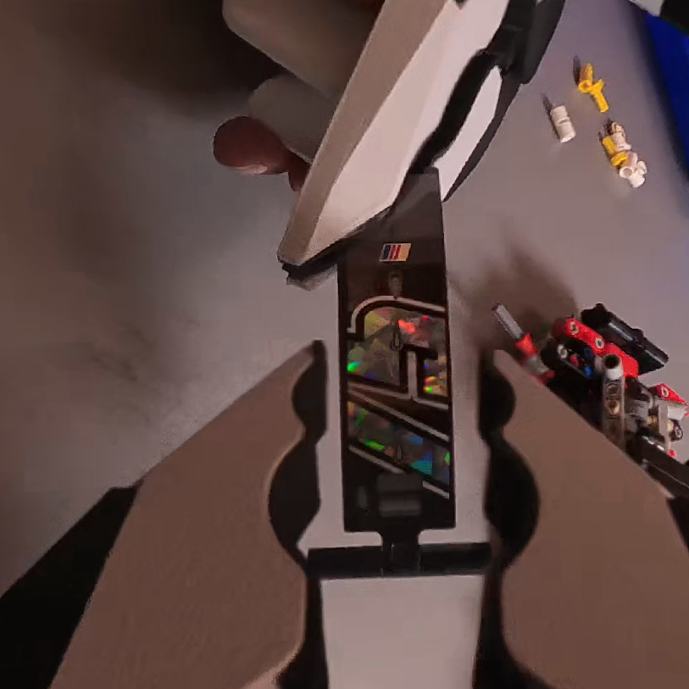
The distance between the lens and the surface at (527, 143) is 13.3 inches.
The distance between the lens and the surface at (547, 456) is 3.8 inches.
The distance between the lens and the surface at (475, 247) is 11.2 inches.
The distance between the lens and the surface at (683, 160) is 17.9 inches.
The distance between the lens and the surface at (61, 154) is 7.6 inches.
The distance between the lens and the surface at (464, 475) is 9.3 inches.
